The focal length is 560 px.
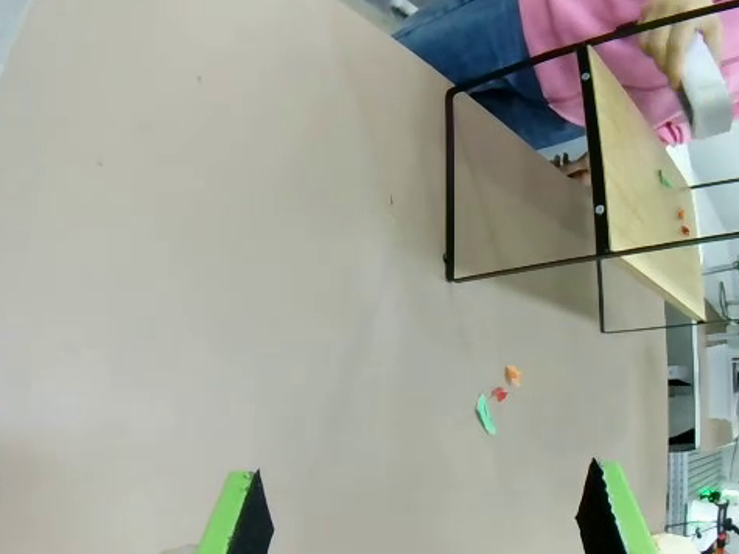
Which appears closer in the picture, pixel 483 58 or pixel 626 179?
pixel 626 179

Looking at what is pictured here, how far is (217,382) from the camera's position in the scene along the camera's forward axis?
12.30 inches

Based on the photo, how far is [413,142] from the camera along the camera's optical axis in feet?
1.645

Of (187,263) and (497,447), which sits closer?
(187,263)

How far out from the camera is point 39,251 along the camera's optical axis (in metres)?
0.248

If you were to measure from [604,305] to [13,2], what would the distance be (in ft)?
3.826

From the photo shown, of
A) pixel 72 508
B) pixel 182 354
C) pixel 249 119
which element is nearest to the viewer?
pixel 72 508

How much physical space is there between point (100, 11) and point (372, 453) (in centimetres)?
35.0

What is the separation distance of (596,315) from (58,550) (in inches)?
30.79

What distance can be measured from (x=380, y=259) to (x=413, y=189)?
8.5 cm

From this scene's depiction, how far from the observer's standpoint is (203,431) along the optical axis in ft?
0.977

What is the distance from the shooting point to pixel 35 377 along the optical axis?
0.768 feet

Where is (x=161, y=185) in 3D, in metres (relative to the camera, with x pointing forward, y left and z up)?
(0.308, 0.120, 0.054)

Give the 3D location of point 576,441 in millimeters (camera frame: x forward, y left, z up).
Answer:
(680, -272, -213)

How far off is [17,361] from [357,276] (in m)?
0.248

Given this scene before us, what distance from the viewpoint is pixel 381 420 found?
40.8cm

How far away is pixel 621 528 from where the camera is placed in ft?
0.338

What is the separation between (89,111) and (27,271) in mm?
96

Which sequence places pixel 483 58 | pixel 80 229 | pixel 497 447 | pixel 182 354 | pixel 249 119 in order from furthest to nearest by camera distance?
pixel 483 58, pixel 497 447, pixel 249 119, pixel 182 354, pixel 80 229

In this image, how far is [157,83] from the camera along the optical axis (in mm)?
314

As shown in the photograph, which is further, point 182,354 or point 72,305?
point 182,354

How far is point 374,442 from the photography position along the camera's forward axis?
39.8cm

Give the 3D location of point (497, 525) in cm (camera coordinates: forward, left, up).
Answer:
(50.3, -12.4, -24.3)
